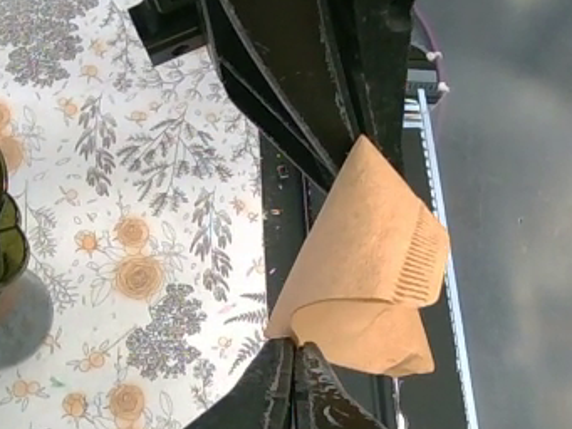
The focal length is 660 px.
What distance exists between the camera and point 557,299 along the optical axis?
0.594m

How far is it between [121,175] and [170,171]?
0.043 meters

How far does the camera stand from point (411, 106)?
2.205 feet

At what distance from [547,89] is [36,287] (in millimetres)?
549

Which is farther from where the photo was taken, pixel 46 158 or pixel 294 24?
pixel 46 158

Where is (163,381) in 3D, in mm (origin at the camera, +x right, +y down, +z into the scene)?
(-98, 134, 518)

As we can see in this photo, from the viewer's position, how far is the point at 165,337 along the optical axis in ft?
1.754

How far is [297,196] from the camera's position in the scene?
61.4cm

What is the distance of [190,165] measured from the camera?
61.1 cm

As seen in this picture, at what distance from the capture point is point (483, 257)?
23.77 inches

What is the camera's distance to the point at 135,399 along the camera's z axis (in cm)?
50.9

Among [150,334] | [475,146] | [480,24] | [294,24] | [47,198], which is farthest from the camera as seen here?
[480,24]

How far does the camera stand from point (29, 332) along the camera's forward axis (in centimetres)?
52.0

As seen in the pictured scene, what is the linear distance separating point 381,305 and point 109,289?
434 mm

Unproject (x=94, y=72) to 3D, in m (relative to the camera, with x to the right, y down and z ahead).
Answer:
(-0.183, -0.135, 0.643)

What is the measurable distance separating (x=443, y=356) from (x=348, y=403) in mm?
479

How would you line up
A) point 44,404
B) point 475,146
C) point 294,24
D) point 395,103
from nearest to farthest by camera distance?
point 294,24, point 395,103, point 44,404, point 475,146

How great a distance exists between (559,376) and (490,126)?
0.260 meters

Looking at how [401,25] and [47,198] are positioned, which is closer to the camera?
[401,25]

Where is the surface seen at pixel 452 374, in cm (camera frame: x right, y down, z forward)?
(14.2, 13.7, 54.7)

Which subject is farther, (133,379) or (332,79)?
(133,379)

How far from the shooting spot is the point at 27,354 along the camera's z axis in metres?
0.514

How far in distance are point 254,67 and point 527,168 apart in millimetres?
533
